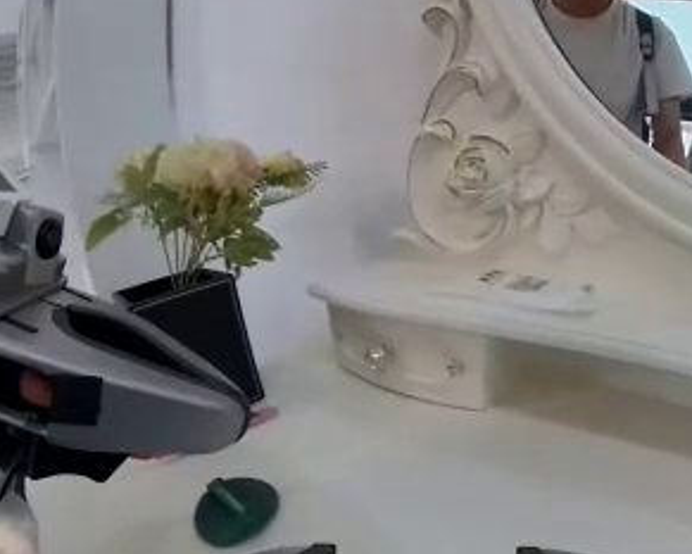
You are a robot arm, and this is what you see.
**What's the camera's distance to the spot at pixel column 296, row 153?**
It's roughly 0.55 m from the lens.

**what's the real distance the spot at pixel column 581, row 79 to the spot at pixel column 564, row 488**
approx 0.31 m

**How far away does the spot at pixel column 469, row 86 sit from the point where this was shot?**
0.32 m or so.

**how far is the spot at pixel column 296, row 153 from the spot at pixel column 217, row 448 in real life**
Close to 0.48 m.

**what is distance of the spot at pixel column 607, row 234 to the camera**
Maybe 0.26 m.

